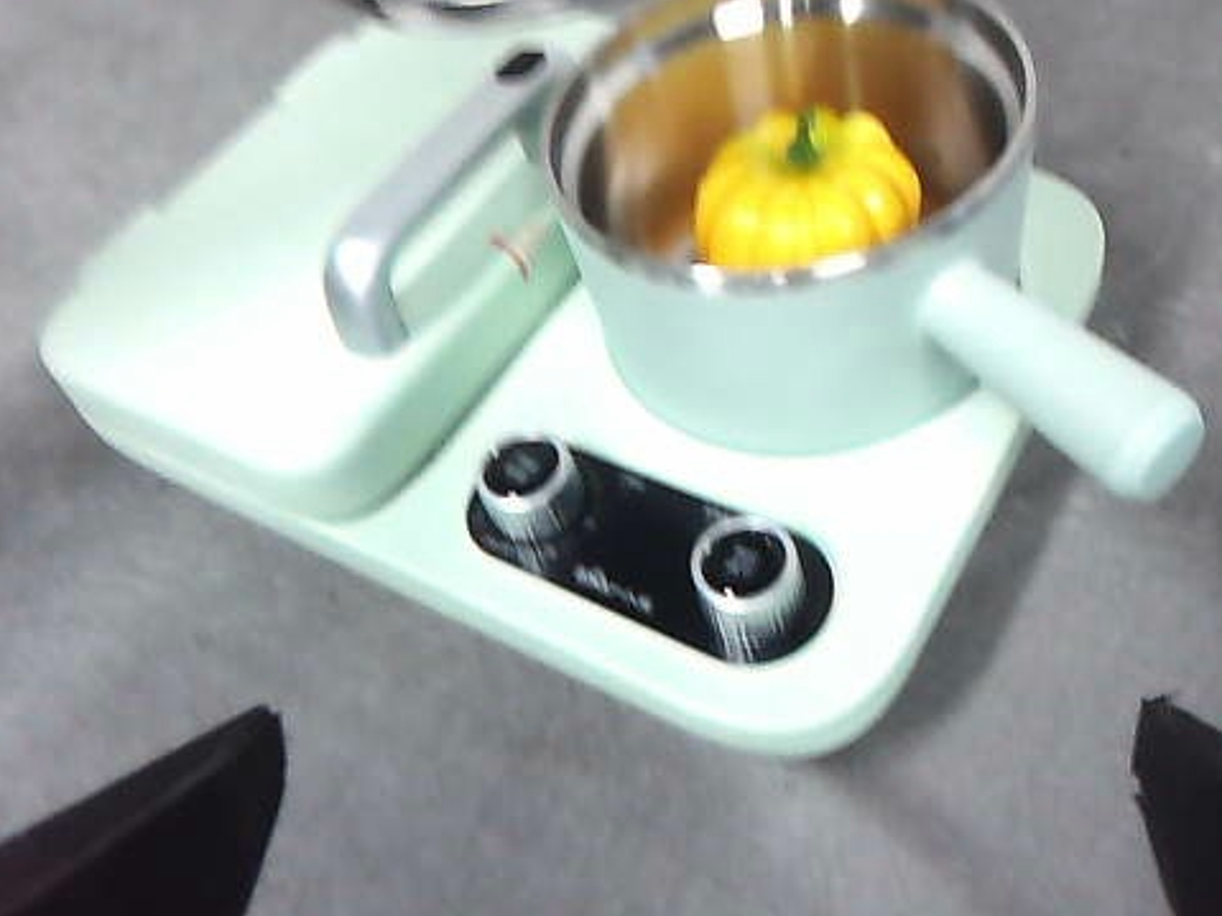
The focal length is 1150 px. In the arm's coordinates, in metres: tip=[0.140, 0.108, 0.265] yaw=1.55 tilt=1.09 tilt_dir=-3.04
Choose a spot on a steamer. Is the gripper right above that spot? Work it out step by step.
Steamer: at (802, 345)
Going straight down, the gripper lands: below the image
Error right in the image ≈ -0.001 m
Error up in the image ≈ 0.194 m
Image right, in the arm's axes = (cos(yaw), sin(yaw)) = (cos(1.55), sin(1.55)) = (0.021, 1.000)
Image up, in the arm's axes = (-sin(yaw), cos(yaw)) = (-1.000, 0.021)
Move = error right × image right + error up × image up = -0.001 × (0.021, 1.000) + 0.194 × (-1.000, 0.021) = (-0.194, 0.003) m
Goal = tip + move = (0.140, 0.108) + (-0.194, 0.003) = (-0.054, 0.111) m
Distance to move = √((-0.194)² + 0.003²) = 0.194 m
Lined up (within 0.02 m)? 0.194 ≥ 0.02, so no
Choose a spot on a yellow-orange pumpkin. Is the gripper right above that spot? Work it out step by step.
Yellow-orange pumpkin: at (807, 192)
Going straight down, the gripper lands: below the image
Error right in the image ≈ 0.004 m
Error up in the image ≈ 0.266 m
Image right, in the arm's axes = (cos(yaw), sin(yaw)) = (cos(1.55), sin(1.55)) = (0.021, 1.000)
Image up, in the arm's axes = (-sin(yaw), cos(yaw)) = (-1.000, 0.021)
Move = error right × image right + error up × image up = 0.004 × (0.021, 1.000) + 0.266 × (-1.000, 0.021) = (-0.266, 0.010) m
Goal = tip + move = (0.140, 0.108) + (-0.266, 0.010) = (-0.126, 0.118) m
Distance to move = √((-0.266)² + 0.010²) = 0.266 m
Lined up (within 0.02 m)? 0.266 ≥ 0.02, so no
